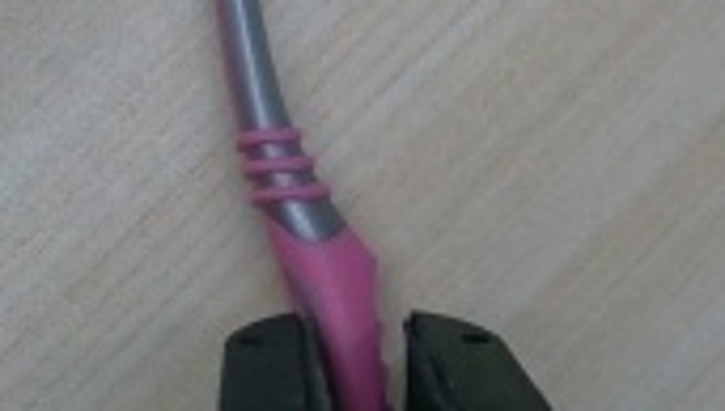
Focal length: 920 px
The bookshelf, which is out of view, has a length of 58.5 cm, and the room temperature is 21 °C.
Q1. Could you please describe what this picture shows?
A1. A pink and grey handle, which looks like part of a toothbrush, lies on a light wood-grain surface, with two dark gripper fingers at the bottom edge.

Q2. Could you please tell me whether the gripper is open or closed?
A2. It is open.

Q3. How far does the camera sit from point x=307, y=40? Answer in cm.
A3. 12.1 centimetres

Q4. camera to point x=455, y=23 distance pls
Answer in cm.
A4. 12.4 centimetres

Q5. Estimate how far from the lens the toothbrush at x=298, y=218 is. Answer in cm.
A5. 9.4 centimetres

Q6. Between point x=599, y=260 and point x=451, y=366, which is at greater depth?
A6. point x=599, y=260

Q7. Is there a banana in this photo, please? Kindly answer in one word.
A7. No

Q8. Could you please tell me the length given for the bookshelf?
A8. 58.5 cm

